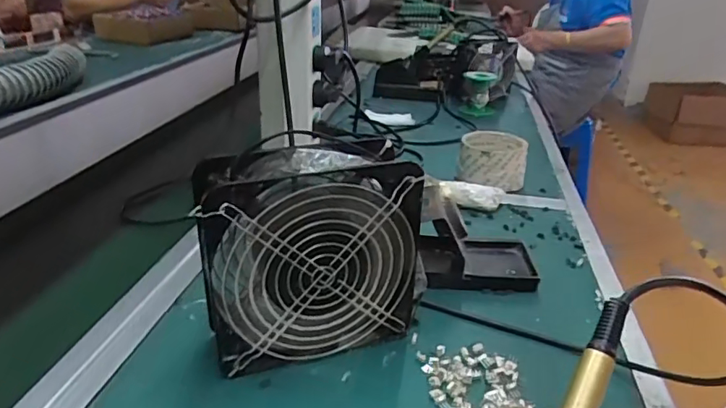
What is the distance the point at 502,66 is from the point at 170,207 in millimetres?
769

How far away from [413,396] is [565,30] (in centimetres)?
169.4

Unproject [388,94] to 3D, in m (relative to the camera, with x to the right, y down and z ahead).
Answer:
(0.054, -0.230, 1.109)

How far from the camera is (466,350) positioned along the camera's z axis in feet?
1.317

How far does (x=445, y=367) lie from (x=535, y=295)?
0.449 ft

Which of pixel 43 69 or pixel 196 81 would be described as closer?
pixel 196 81

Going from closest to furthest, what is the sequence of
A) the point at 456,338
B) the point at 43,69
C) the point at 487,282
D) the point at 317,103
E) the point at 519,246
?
the point at 456,338, the point at 487,282, the point at 519,246, the point at 317,103, the point at 43,69

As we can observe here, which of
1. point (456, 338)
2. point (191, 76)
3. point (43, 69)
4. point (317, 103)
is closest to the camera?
point (456, 338)

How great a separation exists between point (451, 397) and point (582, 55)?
1.723 m

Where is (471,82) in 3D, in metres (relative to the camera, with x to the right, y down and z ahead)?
(0.219, -0.244, 1.061)

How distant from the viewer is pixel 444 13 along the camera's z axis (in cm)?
203.7

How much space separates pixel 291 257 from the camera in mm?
344

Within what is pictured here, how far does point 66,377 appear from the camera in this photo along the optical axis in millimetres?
352

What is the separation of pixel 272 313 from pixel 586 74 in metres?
1.782

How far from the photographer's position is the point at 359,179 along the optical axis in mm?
344

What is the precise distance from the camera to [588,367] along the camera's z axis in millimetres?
221

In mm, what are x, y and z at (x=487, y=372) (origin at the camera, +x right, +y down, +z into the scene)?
(90, 122, 382)

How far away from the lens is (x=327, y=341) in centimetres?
38.8

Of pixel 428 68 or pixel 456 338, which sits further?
pixel 428 68

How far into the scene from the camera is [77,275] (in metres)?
0.596

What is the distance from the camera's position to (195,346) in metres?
0.403

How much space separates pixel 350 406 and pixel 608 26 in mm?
1697

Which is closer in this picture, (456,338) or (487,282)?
(456,338)
